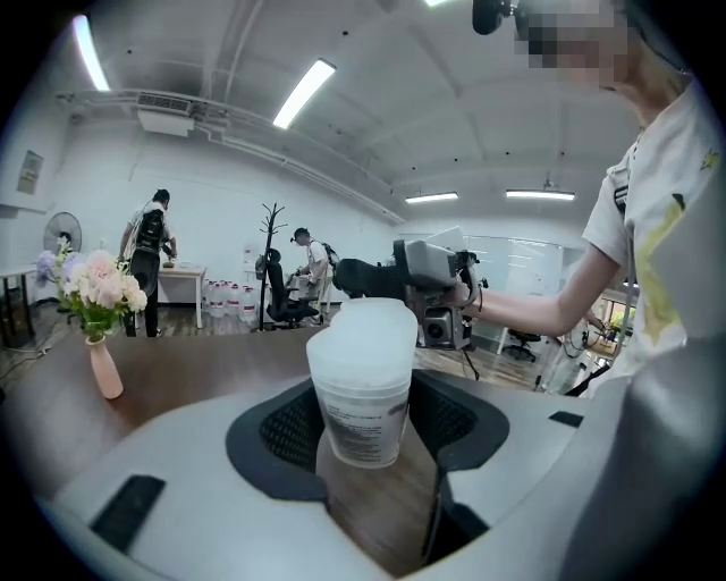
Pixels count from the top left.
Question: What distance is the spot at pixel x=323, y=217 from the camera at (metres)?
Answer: 3.45 m

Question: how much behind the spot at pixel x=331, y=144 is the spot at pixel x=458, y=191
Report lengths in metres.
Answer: 0.86 m

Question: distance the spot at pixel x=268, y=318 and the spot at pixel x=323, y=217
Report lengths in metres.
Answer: 2.34 m

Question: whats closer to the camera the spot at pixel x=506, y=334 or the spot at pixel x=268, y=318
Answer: the spot at pixel x=268, y=318

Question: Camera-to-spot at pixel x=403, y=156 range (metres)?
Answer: 3.02 m

